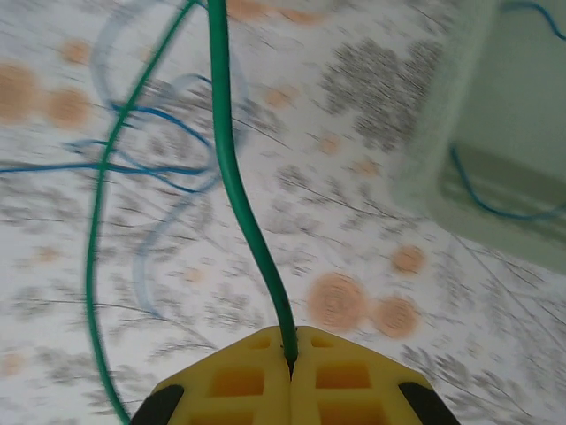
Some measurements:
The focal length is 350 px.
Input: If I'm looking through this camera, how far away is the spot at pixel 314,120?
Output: 23.0 cm
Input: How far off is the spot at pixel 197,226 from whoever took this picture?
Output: 22.7 cm
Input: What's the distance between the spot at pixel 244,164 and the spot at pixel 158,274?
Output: 9.2 cm
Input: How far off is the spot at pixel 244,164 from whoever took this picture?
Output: 22.8 cm
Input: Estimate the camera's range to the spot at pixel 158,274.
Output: 22.6 cm
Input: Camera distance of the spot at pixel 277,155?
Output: 22.9 cm
